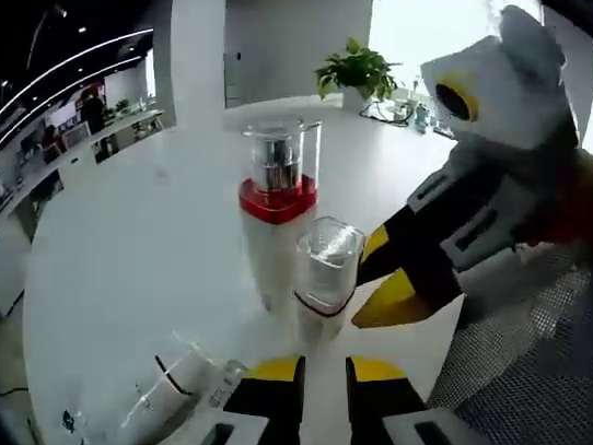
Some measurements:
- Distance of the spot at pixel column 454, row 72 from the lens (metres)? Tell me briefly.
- 0.068 m, roughly.
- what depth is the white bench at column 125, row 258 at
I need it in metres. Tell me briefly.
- Estimated at 0.263 m.
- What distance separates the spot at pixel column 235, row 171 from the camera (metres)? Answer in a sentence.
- I'd say 0.447 m.
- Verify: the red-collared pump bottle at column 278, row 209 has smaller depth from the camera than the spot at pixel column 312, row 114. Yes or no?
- Yes
